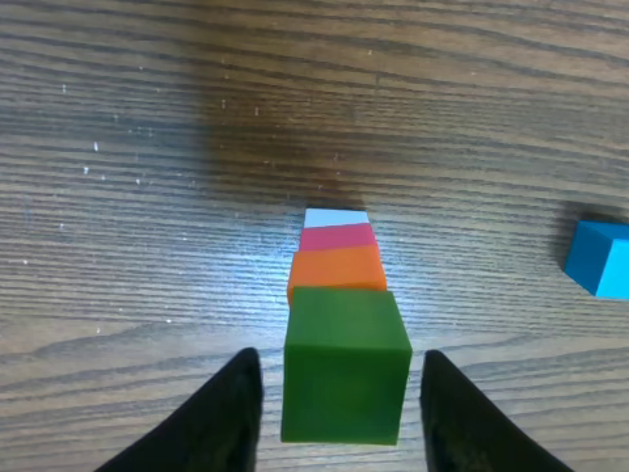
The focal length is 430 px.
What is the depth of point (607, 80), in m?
0.170
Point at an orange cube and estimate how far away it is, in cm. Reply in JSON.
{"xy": [336, 268], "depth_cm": 11.8}
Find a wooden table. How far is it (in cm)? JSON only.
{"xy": [83, 118], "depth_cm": 16.5}
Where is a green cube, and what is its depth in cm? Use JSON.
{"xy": [345, 367], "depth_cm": 8.3}
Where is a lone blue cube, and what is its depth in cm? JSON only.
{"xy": [619, 257], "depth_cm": 16.8}
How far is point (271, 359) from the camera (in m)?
0.205
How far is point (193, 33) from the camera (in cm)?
15.7
